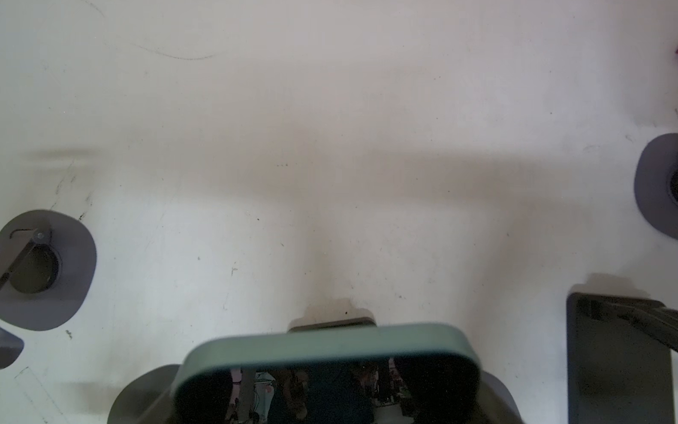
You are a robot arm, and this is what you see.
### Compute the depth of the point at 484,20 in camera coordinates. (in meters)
roughly 0.25 meters

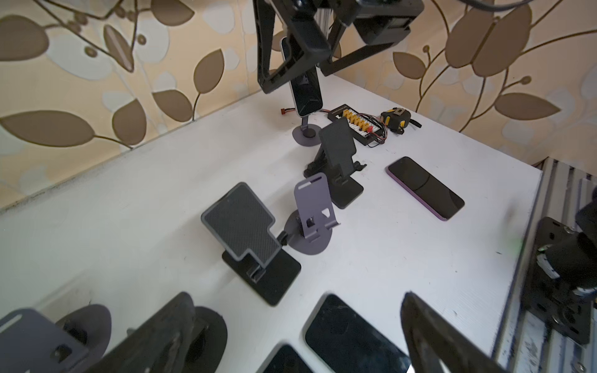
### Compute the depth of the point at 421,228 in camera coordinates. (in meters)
roughly 0.38 meters

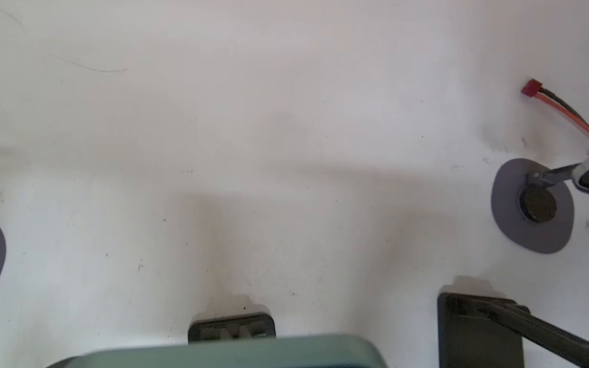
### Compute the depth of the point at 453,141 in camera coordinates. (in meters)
roughly 0.35 meters

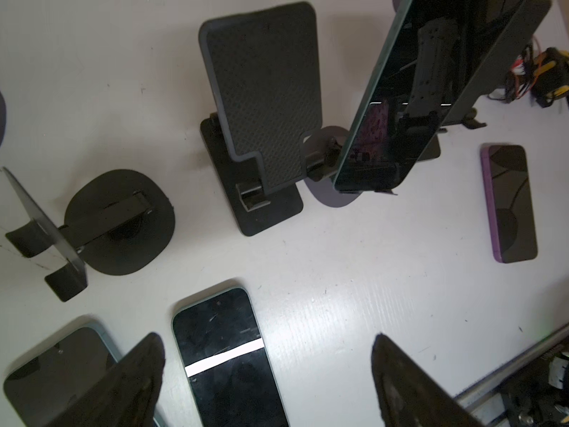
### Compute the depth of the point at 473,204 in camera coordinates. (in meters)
roughly 0.33 meters

